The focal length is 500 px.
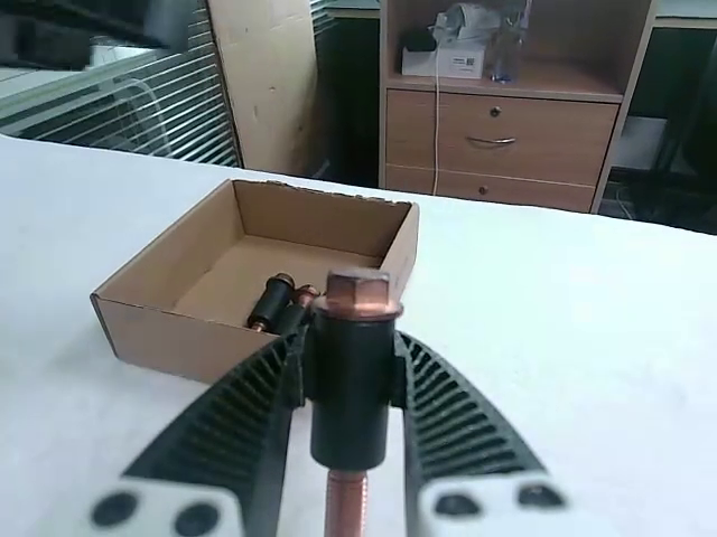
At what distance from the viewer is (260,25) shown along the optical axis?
1.567 m

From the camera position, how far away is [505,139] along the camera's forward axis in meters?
1.591

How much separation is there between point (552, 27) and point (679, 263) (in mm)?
1554

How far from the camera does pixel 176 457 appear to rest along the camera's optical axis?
0.281 ft

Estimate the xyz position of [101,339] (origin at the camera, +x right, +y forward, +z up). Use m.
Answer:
(-0.170, 0.324, -0.045)

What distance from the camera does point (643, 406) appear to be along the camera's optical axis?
0.279 m

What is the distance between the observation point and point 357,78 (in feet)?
6.847

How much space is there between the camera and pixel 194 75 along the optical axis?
1.323m

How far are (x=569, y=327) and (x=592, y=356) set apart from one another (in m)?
0.027

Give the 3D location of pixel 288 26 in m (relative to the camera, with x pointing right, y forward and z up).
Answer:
(-0.269, 1.713, 0.821)

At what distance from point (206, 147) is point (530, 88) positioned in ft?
3.117

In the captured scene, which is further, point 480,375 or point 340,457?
point 480,375

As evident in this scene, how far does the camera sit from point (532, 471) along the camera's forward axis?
82 millimetres

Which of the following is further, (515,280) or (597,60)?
(597,60)

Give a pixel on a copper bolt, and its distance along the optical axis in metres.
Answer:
(353, 374), 0.125 metres

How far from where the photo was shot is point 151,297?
31.5cm

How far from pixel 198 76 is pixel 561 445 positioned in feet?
4.427

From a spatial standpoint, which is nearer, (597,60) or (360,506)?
(360,506)
